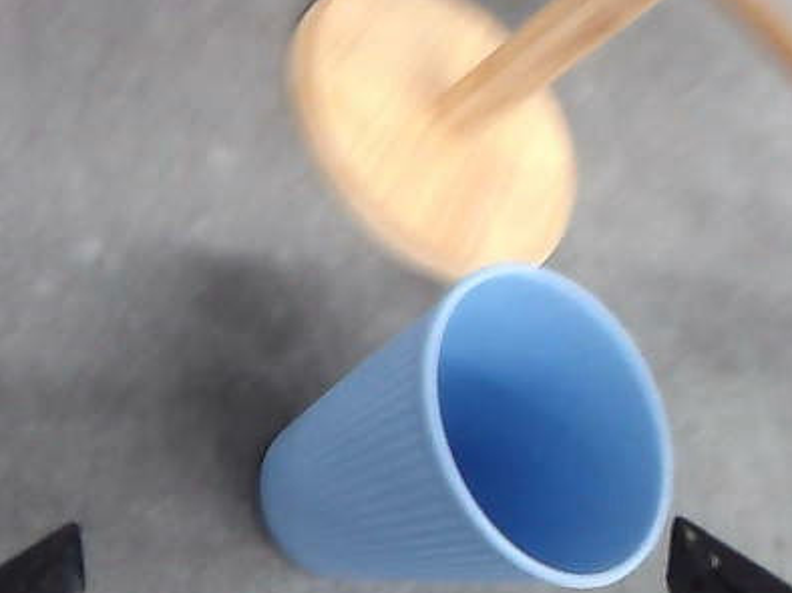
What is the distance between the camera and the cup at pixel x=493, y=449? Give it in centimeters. 29.8
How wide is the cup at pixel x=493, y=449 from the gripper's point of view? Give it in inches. 4.2
